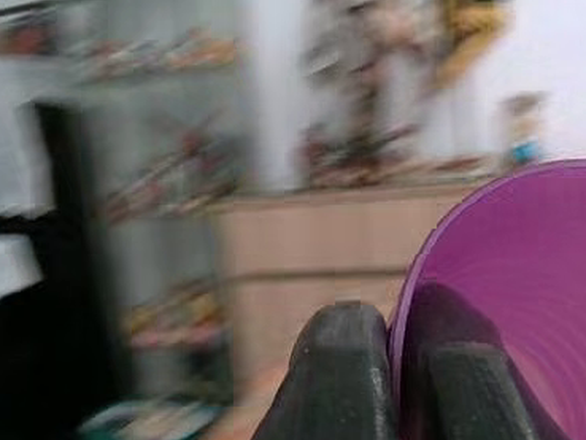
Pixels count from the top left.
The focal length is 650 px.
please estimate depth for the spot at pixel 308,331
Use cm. About 8.1 centimetres.
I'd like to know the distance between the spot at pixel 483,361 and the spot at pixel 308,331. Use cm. Around 2.3 centimetres, point to point.
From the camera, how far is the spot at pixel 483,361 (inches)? About 2.7 inches.
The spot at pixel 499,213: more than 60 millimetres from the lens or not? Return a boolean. True
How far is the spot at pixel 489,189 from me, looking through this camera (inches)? The spot at pixel 489,189 sits about 4.1 inches away.
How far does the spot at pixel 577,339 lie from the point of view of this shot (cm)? I'd say 13.4 centimetres.
